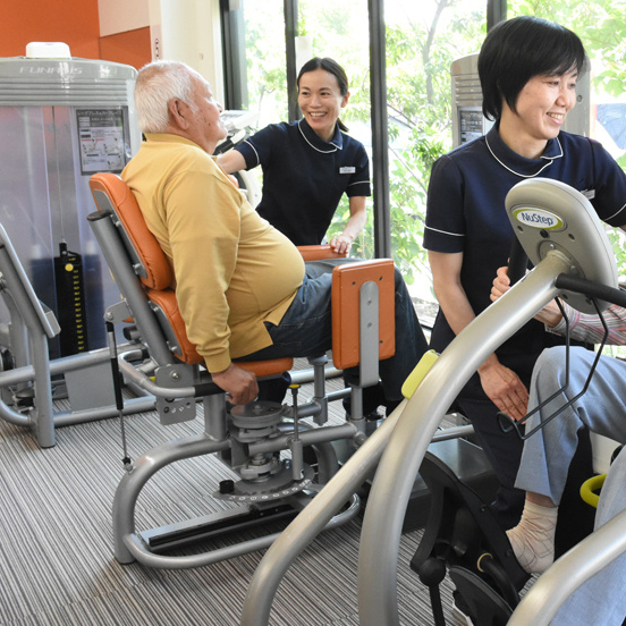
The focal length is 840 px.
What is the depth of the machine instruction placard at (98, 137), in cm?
403.5
